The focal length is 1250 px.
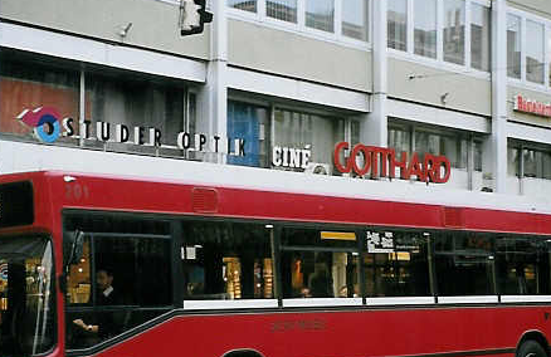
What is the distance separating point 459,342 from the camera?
1639 centimetres

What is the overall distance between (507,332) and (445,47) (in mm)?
11732

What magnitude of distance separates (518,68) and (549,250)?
12013mm

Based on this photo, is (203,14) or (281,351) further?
(203,14)

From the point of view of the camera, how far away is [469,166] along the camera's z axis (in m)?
28.6

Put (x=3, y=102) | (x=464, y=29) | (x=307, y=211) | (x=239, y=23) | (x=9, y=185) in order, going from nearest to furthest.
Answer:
(x=9, y=185) → (x=307, y=211) → (x=3, y=102) → (x=239, y=23) → (x=464, y=29)

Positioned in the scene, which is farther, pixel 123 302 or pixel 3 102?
pixel 3 102

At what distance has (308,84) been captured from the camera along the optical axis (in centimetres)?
2432

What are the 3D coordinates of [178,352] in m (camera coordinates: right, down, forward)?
(-0.97, 1.74, 12.47)

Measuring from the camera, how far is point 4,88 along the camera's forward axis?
62.6ft

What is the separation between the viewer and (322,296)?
1436 cm

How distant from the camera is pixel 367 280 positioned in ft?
49.4

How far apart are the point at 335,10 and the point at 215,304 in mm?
13103

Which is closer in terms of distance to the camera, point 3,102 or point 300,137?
point 3,102

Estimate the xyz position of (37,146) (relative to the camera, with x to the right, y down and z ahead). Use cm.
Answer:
(-350, -47, 1846)

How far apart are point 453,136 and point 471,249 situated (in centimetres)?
1164

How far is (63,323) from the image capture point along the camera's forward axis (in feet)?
37.3

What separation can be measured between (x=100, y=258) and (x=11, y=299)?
940mm

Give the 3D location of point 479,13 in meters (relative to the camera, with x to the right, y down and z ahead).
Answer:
(4.72, -3.82, 28.88)

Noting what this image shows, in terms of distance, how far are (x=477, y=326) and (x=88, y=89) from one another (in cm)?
769

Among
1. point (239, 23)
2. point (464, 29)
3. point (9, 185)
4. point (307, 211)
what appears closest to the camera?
point (9, 185)

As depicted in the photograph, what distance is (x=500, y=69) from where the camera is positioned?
95.1 feet

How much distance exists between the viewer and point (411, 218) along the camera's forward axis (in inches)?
624
